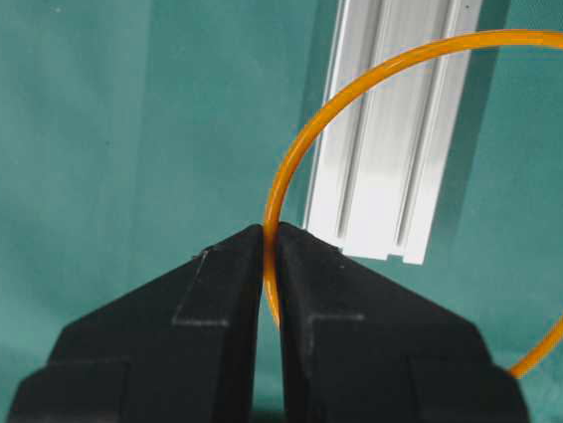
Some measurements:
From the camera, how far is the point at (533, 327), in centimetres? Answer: 39.3 centimetres
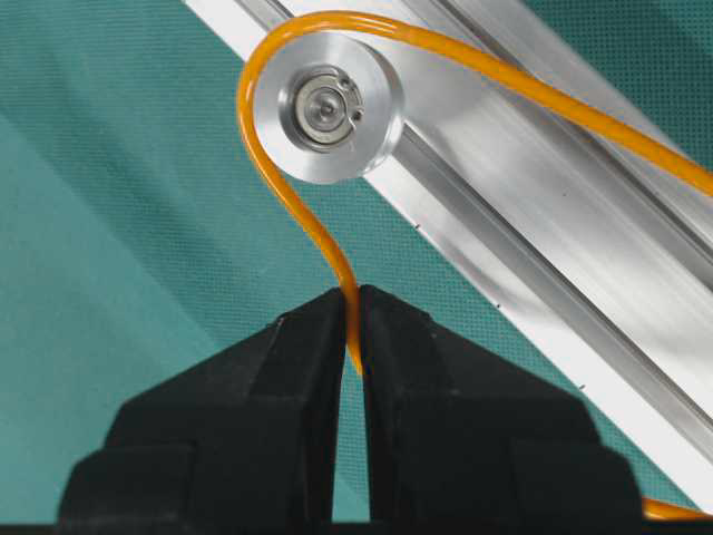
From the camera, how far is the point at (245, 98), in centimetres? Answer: 16.0 centimetres
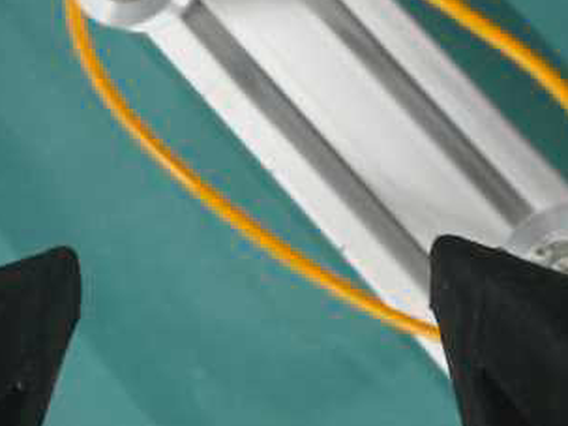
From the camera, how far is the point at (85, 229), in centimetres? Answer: 39.4 centimetres
